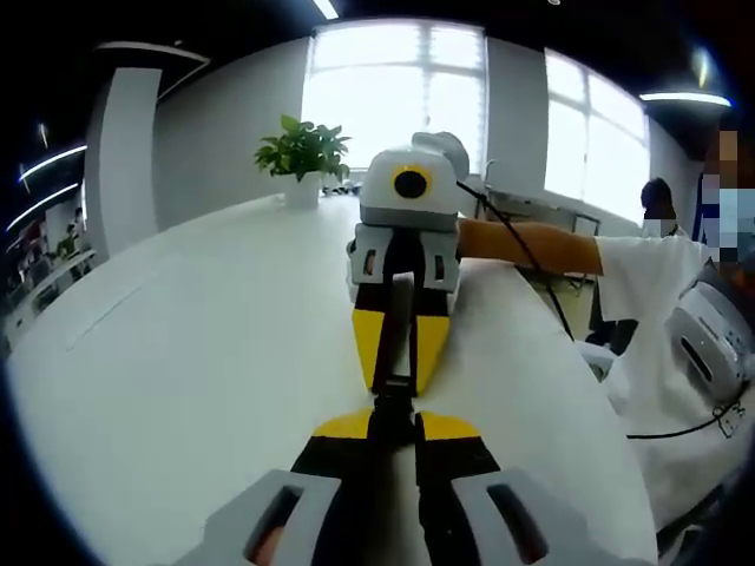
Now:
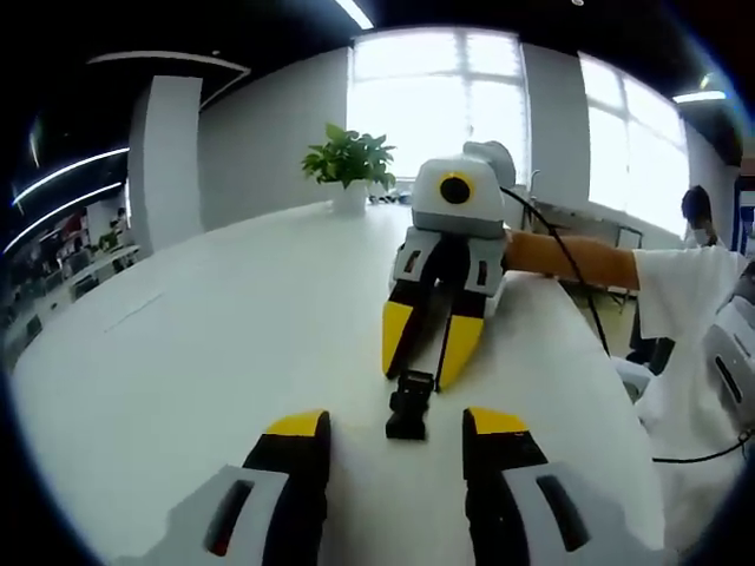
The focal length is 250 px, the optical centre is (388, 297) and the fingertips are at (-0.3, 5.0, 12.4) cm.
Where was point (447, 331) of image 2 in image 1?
[414, 333]
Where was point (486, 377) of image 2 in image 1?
[454, 378]
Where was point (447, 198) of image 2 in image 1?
[401, 192]
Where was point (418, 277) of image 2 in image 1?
[380, 279]
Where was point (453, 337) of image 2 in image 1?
[422, 340]
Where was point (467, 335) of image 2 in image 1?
[434, 336]
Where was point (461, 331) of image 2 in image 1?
[428, 332]
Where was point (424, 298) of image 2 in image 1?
[387, 301]
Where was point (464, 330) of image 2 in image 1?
[430, 331]
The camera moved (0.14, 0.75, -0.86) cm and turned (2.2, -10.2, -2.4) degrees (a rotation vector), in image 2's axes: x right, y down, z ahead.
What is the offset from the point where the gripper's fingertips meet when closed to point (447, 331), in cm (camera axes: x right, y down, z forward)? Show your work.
Same point in image 1: (414, 333)
Lens distortion: small
Corrected for the turn = (414, 333) rotated by (-2.2, 10.2, 2.4) degrees = (459, 346)
Shift in y = 346 - 331 = 15 px
Pixels from centre = 346 - 297 = 49 px
Depth = (focal length * move down - pixels from centre * move ahead) / shift = (250 * 0.75 - 49 * (-0.86)) / 15 = (187.5 - (-42.14)) / 15 = 229.64 / 15 = 15.3 cm
Right of the camera = (x - centre x) * depth / focal length = (447 - 388) * 15.3 / 250 = 3.6 cm
Down from the camera = (y - centre y) * depth / focal length = (331 - 297) * 15.3 / 250 = 2.1 cm
Offset = (right, down, depth) - fingertips = (3.6, 2.1, 15.3) - (-0.3, 5.0, 12.4) = (3.9, -2.9, 2.9) cm
Between the fingers? no
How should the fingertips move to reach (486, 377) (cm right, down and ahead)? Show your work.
Same point in image 1: (454, 378)
Lens distortion: too large to triangulate
Depth by eye: about 15.6 cm
Right of the camera: about 6.7 cm
Down from the camera: about 5.5 cm
Offset = (right, down, depth) - fingertips = (6.7, 5.5, 15.6) - (-0.3, 5.0, 12.4) = (7.0, 0.5, 3.2) cm
Between the fingers? no
